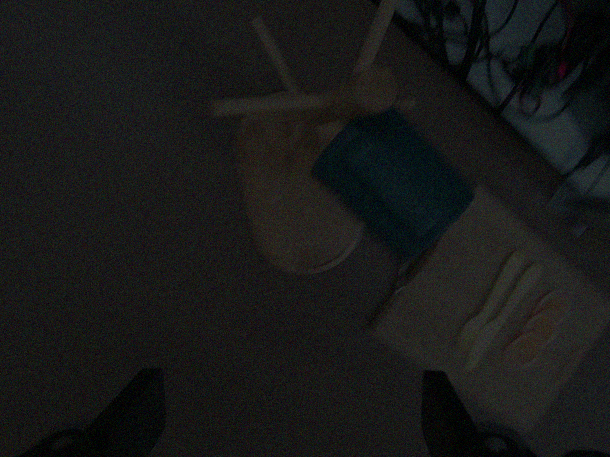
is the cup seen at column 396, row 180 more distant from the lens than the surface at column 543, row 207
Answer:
no
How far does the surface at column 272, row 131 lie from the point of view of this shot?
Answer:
503 mm
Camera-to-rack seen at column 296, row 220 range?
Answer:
528 mm
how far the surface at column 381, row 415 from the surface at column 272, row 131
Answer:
415 mm
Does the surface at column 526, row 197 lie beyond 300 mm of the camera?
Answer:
yes
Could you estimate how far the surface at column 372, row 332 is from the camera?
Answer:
579 mm
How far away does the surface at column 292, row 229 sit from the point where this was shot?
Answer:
528 mm
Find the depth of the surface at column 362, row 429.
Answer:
605 mm
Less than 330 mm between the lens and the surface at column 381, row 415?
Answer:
no
